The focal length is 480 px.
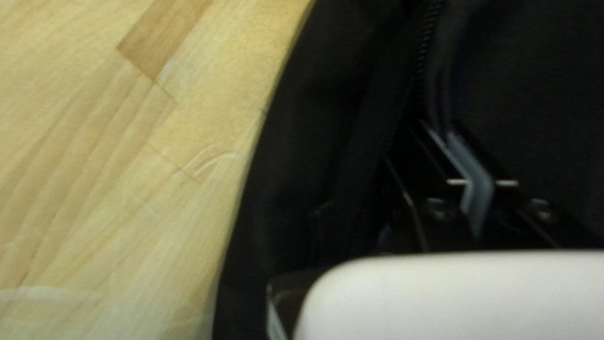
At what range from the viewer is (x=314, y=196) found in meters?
0.19

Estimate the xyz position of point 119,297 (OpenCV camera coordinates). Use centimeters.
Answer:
(-6.6, 4.6, 16.8)

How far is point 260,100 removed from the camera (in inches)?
7.23

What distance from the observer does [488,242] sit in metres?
0.14

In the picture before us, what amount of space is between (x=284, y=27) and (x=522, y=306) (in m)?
0.13

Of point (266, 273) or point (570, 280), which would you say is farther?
point (266, 273)

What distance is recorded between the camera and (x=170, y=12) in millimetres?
150

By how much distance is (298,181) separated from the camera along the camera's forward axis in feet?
0.61

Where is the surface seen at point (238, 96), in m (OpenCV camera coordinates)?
(-0.024, -0.027, 0.177)

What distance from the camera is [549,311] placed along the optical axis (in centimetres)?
8.3

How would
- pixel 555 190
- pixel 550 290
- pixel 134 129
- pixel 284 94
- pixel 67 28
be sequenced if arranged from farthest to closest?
pixel 555 190 → pixel 284 94 → pixel 134 129 → pixel 67 28 → pixel 550 290

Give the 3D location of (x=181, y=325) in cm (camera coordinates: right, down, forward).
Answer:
(-4.8, 6.2, 19.0)

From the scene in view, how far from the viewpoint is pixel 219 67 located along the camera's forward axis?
0.551 feet

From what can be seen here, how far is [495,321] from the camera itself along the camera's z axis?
0.08 meters

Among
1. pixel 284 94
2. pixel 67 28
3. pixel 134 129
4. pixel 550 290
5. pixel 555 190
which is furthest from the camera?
pixel 555 190

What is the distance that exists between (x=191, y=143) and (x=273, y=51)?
4.7 centimetres

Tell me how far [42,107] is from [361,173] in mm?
107

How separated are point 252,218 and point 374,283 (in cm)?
10.1

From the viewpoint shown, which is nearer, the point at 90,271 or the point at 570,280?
the point at 570,280

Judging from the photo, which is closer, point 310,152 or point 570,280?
point 570,280

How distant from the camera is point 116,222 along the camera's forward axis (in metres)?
0.16

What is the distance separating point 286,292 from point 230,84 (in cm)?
9.1

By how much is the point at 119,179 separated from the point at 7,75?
4.8 cm
